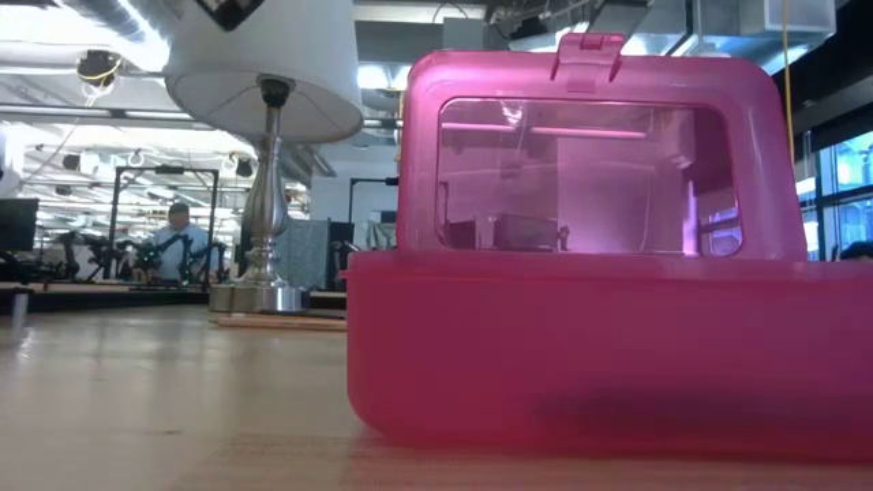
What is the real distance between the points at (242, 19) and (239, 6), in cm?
0.9
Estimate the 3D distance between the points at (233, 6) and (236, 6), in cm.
0.2
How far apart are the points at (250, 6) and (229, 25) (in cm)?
2.1
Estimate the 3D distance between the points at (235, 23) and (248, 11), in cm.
1.4
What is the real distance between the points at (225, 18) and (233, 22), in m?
0.007
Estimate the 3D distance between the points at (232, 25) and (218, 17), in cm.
1.2
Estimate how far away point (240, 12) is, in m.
0.335
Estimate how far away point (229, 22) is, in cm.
33.4
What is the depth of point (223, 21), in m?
0.330
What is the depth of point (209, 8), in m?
0.317
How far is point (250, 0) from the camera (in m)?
0.334
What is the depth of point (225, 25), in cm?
33.3
